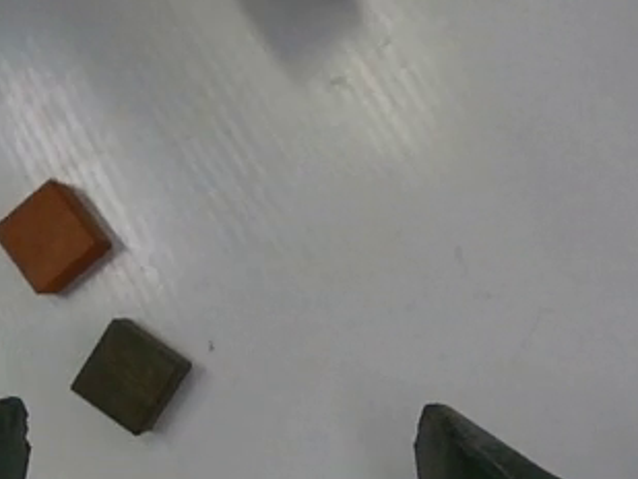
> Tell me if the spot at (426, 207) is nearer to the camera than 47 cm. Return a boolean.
True
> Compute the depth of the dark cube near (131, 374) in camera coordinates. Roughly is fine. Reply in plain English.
The z-distance from the camera to the dark cube near (131, 374) is 27 cm.
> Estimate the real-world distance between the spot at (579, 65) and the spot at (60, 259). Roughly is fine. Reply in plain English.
The segment joining the spot at (579, 65) and the spot at (60, 259) has a length of 18 cm.
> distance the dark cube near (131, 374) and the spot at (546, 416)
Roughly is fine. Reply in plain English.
Between the dark cube near (131, 374) and the spot at (546, 416), the distance is 14 cm.
